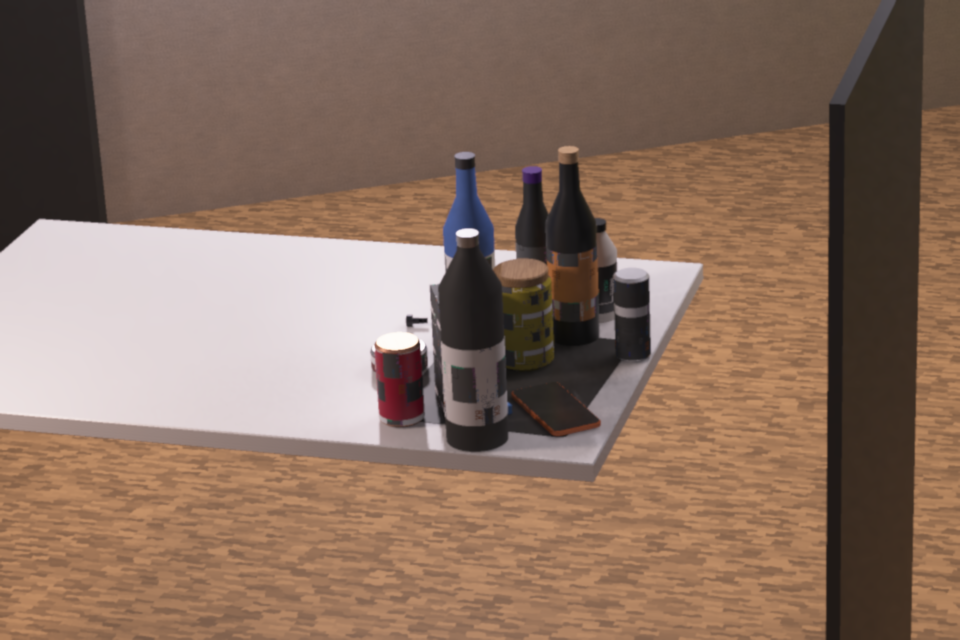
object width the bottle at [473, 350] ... 0.3 feet.
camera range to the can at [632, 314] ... 13.3 feet.
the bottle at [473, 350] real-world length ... 1.1 feet.
